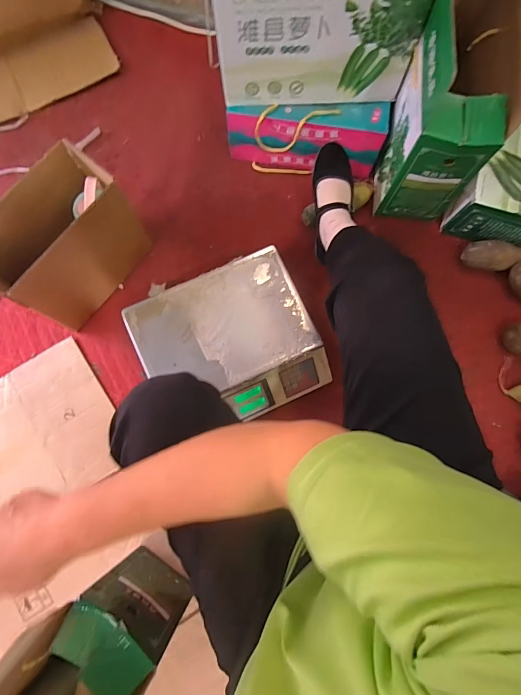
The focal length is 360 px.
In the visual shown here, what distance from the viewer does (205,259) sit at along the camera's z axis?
2.793ft

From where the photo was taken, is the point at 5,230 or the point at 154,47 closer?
the point at 5,230

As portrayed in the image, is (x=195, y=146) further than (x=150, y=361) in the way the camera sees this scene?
Yes

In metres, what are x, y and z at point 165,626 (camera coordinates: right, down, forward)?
(-0.140, 0.412, 0.523)

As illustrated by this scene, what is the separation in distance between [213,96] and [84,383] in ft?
2.501

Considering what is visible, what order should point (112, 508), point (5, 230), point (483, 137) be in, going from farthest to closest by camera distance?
1. point (5, 230)
2. point (483, 137)
3. point (112, 508)

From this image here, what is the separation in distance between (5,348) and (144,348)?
1.187 ft

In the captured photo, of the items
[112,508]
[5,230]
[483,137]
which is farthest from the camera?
[5,230]

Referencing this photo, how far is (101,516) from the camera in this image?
26.4cm

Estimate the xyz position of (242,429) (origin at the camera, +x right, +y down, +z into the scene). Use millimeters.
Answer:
(-14, 61, 266)

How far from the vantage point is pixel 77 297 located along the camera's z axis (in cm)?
74.2

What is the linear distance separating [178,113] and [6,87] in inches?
17.45

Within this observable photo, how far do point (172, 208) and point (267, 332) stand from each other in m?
0.417

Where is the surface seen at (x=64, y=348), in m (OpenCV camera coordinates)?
(-0.431, 0.005, 0.798)

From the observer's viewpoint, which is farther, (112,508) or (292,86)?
(292,86)

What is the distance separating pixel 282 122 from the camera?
782mm

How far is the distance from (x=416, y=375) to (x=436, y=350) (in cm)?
3.8

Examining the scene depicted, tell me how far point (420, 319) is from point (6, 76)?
3.865 ft

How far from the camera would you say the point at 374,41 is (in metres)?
0.658

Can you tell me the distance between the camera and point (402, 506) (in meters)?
0.178

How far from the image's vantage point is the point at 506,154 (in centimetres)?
76.5

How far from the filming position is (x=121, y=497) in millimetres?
266

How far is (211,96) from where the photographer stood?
92.4cm
